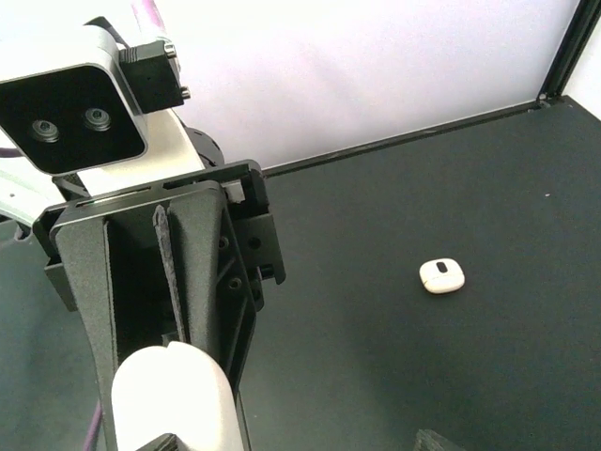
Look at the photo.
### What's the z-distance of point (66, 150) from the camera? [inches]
Close to 5.3 in.

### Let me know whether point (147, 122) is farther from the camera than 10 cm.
yes

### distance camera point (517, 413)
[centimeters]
44.5 cm.

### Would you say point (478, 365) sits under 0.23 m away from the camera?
no

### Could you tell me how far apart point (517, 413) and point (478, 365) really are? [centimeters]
Looks like 6.0 cm.

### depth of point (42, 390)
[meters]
Approximately 0.490 m.

